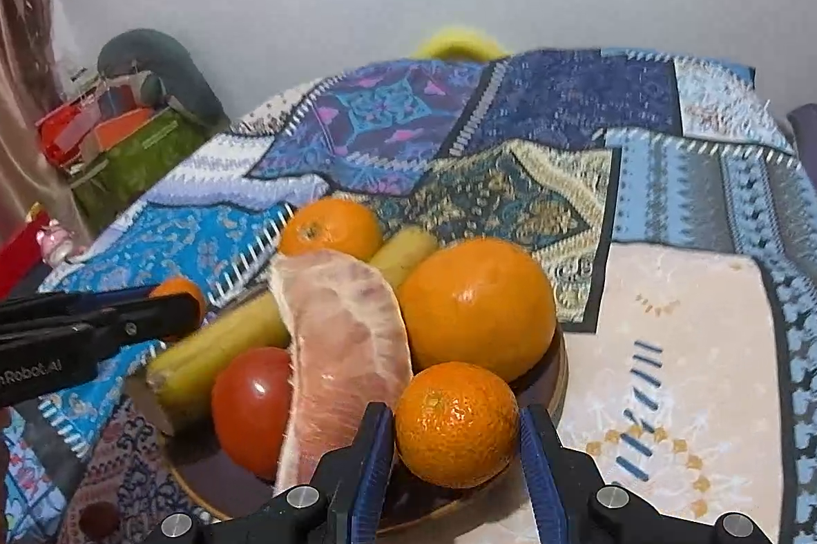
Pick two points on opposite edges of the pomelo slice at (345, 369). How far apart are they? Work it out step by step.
Real size: about 4.0 cm
Endpoints: (293, 371), (411, 368)
Apparent size = sqrt((411 - 293)^2 + (371 - 368)^2) = 118 px
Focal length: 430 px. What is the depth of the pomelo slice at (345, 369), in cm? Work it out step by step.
Depth = focal length * real size / apparent size = 430 * 4.0 / 118 = 14.6 cm
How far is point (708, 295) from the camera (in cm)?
18.5
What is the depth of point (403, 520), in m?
0.119
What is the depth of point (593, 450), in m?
0.149
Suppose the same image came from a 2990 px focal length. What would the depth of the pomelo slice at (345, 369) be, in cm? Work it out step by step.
Depth = focal length * real size / apparent size = 2990 * 4.0 / 118 = 101.4 cm
